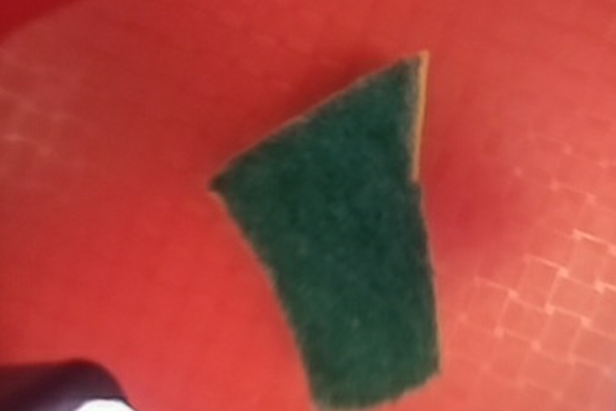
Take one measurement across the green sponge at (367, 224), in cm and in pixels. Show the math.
Real span ~ 4.9 cm
Edges: (313, 110), (436, 369)
Span in pixels = sqrt((436 - 313)**2 + (369 - 110)**2) = 287 px
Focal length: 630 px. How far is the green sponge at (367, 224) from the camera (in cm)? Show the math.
Distance = focal length * real span / span in pixels = 630 * 4.9 / 287 = 10.8 cm
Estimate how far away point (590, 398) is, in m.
0.134
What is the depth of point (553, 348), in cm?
13.5
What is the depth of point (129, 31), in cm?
13.8
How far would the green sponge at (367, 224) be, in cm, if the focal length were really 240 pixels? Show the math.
Distance = focal length * real span / span in pixels = 240 * 4.9 / 287 = 4.1 cm
